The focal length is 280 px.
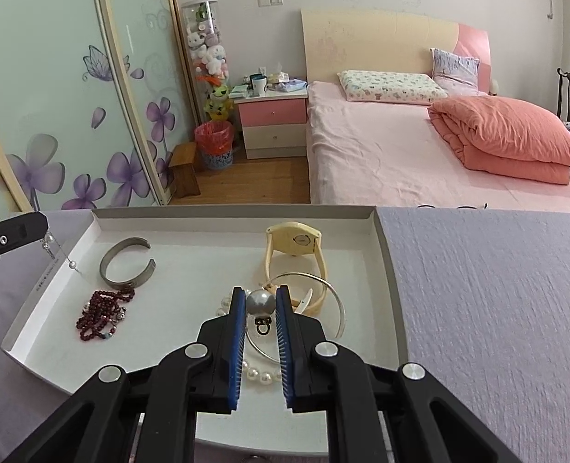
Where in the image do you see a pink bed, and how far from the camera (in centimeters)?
[423, 156], 101.1 centimeters

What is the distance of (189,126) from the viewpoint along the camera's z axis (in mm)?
1967

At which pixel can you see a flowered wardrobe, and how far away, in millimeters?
(31, 110), 617 millimeters

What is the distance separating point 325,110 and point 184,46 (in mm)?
1215

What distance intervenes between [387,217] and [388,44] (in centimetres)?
192.1

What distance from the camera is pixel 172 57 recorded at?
5.201ft

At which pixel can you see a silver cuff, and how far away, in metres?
(128, 264), 0.265 metres

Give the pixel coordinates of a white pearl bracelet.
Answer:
(262, 372)

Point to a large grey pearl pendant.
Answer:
(260,302)

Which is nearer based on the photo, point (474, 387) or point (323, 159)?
point (474, 387)

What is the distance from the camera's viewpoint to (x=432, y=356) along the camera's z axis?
0.588 ft

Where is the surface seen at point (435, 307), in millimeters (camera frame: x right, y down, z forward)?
(129, 64, 211)

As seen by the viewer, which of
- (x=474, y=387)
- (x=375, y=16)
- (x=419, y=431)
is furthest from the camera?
(x=375, y=16)

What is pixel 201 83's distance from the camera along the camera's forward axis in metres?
1.730

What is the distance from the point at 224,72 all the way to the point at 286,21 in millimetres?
582

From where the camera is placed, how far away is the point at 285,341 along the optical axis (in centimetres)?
8.6

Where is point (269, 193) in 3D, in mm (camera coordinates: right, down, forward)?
(-91, -221, 1644)

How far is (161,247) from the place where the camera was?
0.923 ft

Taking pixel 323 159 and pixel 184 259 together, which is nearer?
pixel 184 259

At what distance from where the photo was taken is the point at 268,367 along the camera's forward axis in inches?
7.27

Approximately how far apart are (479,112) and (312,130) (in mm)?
812

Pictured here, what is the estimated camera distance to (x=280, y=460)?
5.27 inches

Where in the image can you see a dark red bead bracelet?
(103, 312)
